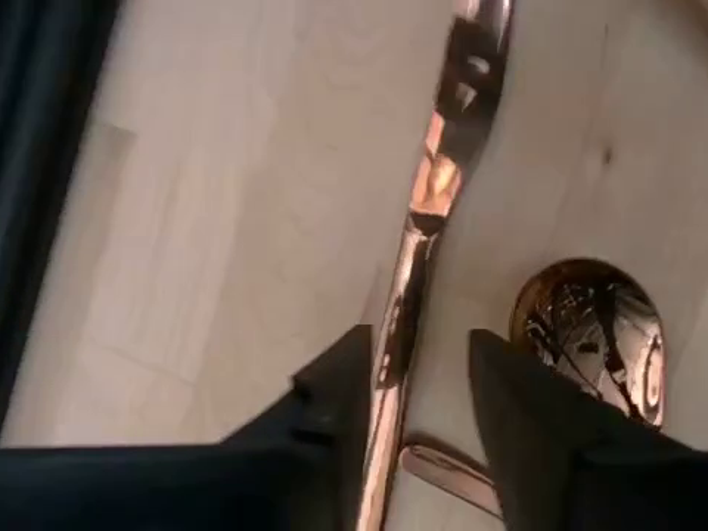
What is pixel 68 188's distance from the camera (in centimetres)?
17.7

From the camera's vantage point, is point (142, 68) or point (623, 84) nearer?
point (623, 84)

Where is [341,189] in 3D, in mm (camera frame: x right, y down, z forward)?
(-4, -24, 154)

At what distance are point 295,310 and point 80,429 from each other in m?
0.094

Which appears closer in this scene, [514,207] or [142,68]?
[514,207]

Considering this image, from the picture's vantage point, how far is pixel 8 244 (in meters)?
0.168

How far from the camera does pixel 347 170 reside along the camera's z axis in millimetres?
153

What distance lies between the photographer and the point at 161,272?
170 millimetres

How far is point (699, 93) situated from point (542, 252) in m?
0.063

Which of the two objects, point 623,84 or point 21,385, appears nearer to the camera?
point 623,84

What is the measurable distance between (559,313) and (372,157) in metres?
0.073

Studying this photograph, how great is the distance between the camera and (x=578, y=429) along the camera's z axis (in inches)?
2.44

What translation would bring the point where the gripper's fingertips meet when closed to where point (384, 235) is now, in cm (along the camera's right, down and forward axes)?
(-0.8, -3.0, 4.3)

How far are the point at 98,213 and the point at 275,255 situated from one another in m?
0.068

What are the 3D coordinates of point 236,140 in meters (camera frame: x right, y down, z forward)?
(-0.039, -0.041, 0.162)

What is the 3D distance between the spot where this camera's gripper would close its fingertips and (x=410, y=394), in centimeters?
4.6

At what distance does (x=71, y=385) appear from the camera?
0.179 meters

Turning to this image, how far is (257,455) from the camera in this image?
36mm

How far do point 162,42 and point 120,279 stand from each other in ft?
0.273

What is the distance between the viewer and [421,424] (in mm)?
149

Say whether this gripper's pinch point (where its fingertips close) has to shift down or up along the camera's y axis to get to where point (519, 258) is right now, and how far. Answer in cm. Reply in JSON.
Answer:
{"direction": "up", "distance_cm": 2.2}

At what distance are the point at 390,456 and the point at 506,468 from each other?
2.76 inches

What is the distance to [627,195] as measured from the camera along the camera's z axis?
0.134m

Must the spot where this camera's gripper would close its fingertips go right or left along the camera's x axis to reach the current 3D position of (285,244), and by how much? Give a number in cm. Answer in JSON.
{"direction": "left", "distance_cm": 4.0}

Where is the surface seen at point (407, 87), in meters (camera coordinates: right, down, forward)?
(0.017, -0.055, 0.148)
